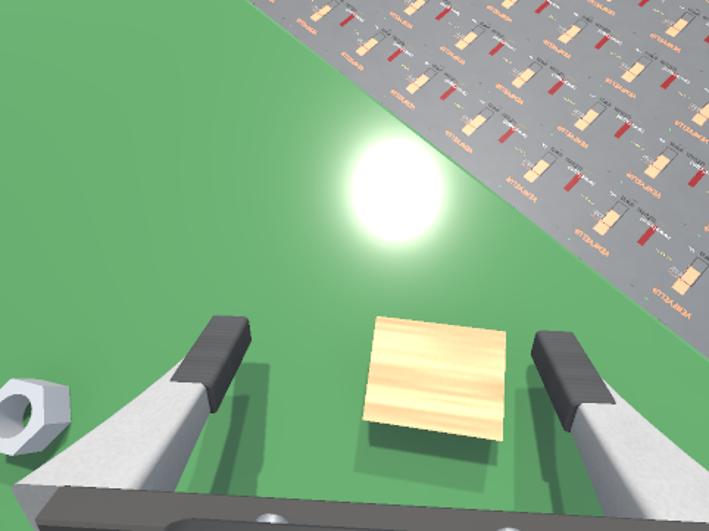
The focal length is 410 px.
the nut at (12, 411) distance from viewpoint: 0.135 metres.
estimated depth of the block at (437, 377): 0.111 metres.
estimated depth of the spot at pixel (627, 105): 1.147 metres.
